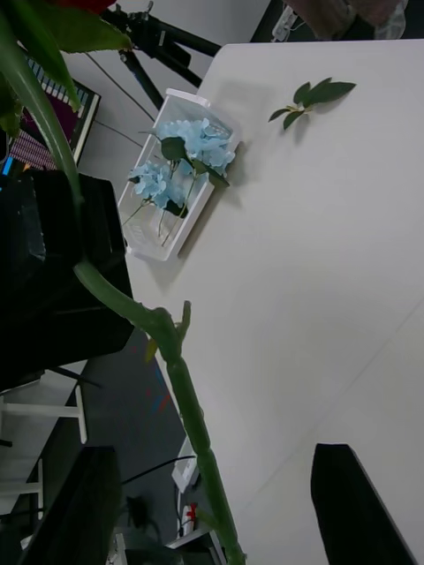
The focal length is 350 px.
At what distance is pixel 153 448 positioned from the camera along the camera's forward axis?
2.067 meters

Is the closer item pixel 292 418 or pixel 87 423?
pixel 292 418

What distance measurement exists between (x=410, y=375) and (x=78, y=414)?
3179mm

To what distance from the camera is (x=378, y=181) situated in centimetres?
46.7

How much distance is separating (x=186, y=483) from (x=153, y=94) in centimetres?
168.9

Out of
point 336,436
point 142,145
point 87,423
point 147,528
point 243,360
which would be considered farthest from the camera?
point 87,423

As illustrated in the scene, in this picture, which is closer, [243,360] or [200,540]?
[243,360]

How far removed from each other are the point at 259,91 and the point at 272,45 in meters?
0.109

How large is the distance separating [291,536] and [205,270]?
0.480 meters

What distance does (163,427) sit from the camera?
2032 mm

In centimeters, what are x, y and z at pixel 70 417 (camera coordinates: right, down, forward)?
(-131.1, 127.6, 329.4)

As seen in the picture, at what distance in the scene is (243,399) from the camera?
1.849ft

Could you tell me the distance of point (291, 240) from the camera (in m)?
0.568

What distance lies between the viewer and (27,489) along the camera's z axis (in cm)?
348.0

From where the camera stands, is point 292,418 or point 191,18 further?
point 191,18

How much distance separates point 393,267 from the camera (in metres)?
0.420

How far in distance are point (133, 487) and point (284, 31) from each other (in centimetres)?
296.9

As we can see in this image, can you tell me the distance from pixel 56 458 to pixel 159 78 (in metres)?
3.431

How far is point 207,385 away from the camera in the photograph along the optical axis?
2.114ft

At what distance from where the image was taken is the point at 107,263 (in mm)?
83

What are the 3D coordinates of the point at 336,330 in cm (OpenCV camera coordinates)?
(17.2, 6.2, 46.0)

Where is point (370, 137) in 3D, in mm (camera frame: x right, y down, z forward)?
(234, -211, 494)

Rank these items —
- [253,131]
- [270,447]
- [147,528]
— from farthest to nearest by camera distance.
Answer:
[147,528], [253,131], [270,447]
